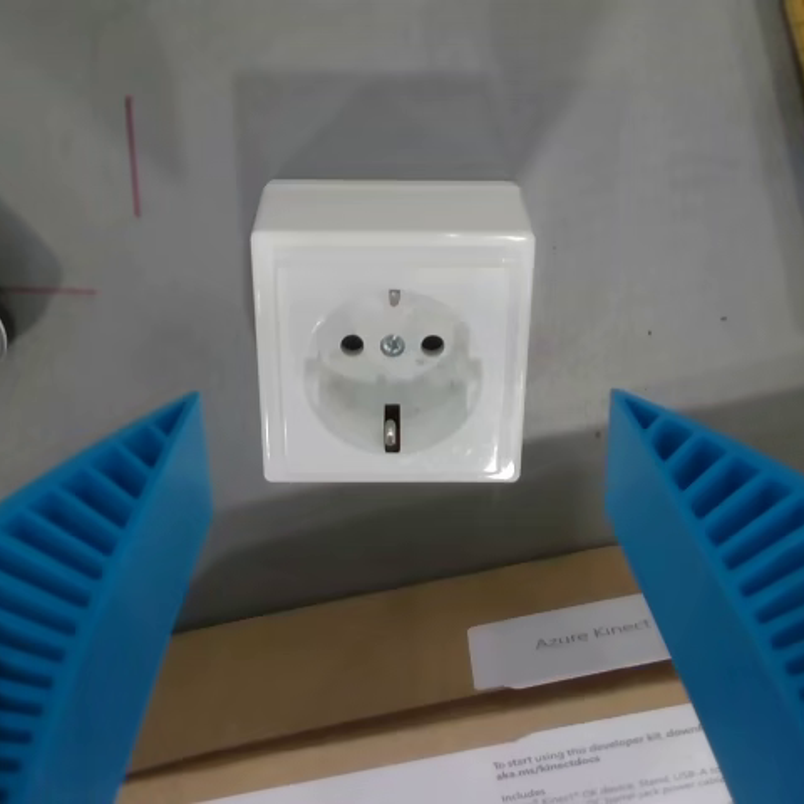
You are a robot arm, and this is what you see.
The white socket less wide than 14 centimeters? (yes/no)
Yes.
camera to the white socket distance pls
21.5 centimeters.
